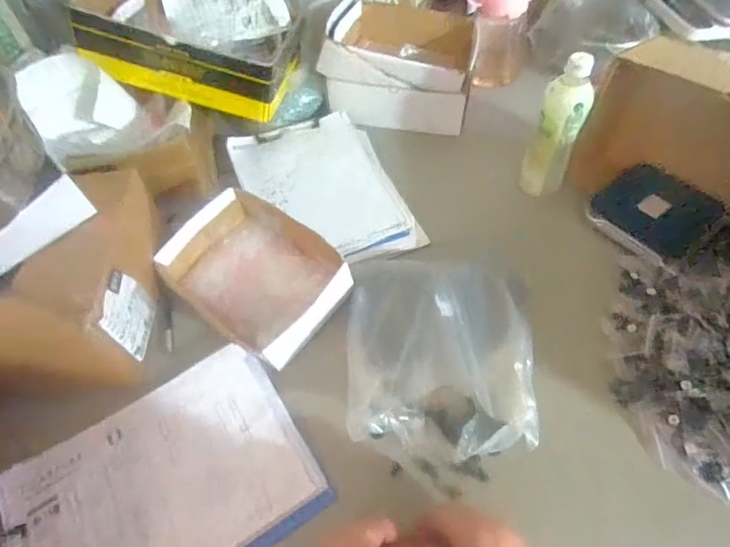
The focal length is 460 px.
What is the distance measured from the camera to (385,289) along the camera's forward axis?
588 millimetres

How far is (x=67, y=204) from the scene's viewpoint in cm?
53.7

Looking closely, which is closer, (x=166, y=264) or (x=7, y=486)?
(x=7, y=486)

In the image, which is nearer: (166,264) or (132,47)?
(166,264)

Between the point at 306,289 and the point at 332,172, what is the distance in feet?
0.748

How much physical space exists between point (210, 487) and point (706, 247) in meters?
0.684

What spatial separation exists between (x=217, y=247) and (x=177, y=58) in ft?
0.929

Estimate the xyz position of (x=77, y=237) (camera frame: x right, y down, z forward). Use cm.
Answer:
(-34.9, -4.4, 56.1)

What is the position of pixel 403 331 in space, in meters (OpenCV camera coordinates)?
(0.045, 0.068, 0.537)

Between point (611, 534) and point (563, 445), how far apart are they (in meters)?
0.090

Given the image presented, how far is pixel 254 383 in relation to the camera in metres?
0.563

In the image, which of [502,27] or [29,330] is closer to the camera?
[29,330]

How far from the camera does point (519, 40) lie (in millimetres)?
857

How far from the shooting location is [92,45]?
68.6 centimetres

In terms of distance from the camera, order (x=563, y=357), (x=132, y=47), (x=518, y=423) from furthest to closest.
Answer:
1. (x=132, y=47)
2. (x=563, y=357)
3. (x=518, y=423)

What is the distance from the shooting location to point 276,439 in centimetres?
52.5

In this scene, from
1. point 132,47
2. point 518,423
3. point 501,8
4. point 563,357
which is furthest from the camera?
point 501,8

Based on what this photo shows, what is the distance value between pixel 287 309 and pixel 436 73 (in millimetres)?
458

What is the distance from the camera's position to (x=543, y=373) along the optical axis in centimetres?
55.2

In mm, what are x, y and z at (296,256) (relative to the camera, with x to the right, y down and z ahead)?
(-96, -24, 649)

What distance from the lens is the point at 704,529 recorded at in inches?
17.96

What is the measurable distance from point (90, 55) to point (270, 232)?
386mm

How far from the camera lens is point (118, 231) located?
1.919 feet
